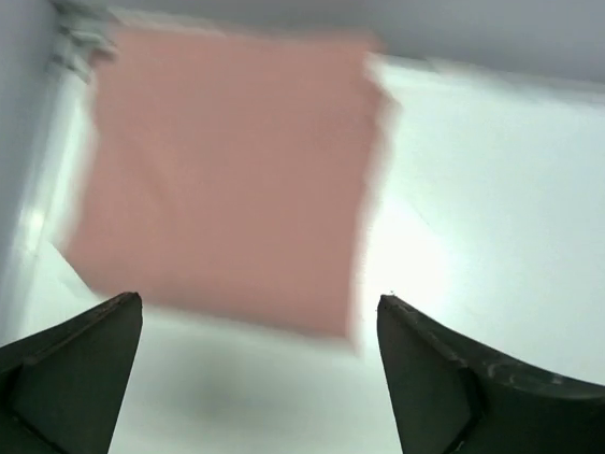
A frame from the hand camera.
sideways offset of the pink fabric at column 221, row 203 from fingertips: left 37 millimetres
fingertips to the pink fabric at column 221, row 203 along approach axis: 172 millimetres
